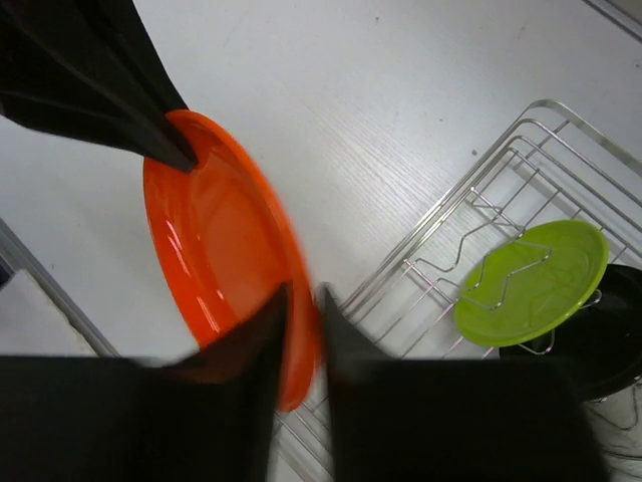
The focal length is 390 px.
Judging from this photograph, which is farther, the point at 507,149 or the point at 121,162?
the point at 121,162

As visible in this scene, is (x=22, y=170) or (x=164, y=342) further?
(x=22, y=170)

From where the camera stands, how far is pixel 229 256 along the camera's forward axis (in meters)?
0.224

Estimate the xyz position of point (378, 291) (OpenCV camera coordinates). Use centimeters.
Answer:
(6.7, 5.2, 45.9)

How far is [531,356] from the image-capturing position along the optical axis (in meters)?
0.366

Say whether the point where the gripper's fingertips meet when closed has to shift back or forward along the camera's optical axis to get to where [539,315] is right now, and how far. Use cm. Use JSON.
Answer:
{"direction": "forward", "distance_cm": 17.6}

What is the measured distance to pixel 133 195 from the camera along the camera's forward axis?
508 mm

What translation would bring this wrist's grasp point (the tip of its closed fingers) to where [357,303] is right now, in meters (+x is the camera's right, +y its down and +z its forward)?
(0.049, 0.050, 0.311)

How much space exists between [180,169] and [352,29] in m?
0.387

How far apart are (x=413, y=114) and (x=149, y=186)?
0.346 meters

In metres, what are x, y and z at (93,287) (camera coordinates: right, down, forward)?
(-0.296, 0.053, 0.506)

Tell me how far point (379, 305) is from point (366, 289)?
2.4 centimetres

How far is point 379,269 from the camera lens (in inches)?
18.07

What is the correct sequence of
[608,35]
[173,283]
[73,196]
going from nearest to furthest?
[173,283] → [608,35] → [73,196]

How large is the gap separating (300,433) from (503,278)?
28.8 centimetres

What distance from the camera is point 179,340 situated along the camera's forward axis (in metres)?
0.486

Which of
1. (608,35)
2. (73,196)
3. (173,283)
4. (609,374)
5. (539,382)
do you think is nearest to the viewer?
(539,382)

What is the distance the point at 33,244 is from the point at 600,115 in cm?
72.4

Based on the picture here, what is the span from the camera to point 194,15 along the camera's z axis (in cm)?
51.6

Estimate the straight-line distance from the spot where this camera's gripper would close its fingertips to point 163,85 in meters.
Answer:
0.108

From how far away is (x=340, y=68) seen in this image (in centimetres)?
48.5

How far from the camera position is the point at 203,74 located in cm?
50.8

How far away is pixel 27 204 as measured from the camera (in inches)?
20.80

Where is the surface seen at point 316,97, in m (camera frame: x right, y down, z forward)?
(-0.006, -0.185, 0.486)

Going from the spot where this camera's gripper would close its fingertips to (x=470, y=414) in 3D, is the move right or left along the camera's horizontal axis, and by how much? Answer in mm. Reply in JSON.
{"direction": "right", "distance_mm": 18}

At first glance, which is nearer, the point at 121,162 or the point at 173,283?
the point at 173,283

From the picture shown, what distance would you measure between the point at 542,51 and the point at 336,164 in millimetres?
274
